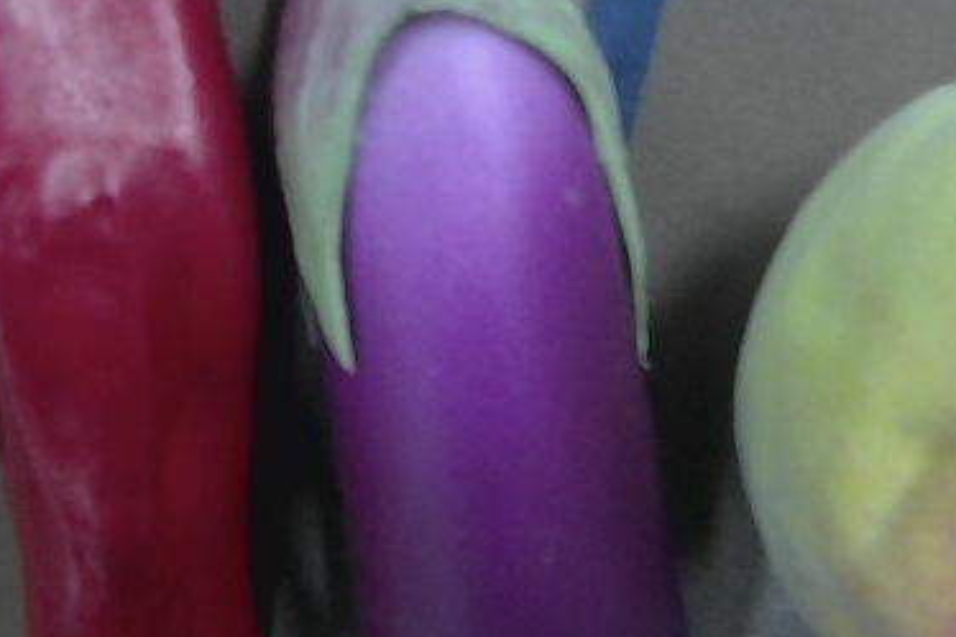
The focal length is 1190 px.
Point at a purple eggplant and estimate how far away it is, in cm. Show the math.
Pixel: (448, 129)
Opposite edges: (308, 291), (636, 236)
Size in the image = sqrt((636 - 308)^2 + (291 - 236)^2) = 333 px
Real size ≈ 3.5 cm
Depth = focal length * real size / size in the image = 1190 * 3.5 / 333 = 12.5 cm
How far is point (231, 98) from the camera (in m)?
0.13
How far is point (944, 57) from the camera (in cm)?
15.5
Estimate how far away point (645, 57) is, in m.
0.15
